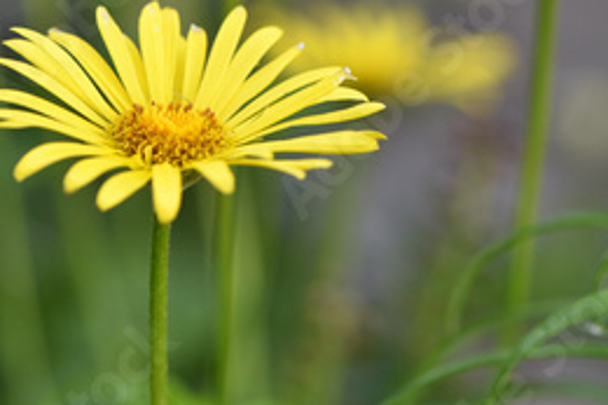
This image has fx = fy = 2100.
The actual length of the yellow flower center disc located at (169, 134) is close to 13 millimetres.
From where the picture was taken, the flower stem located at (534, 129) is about 298 millimetres away.
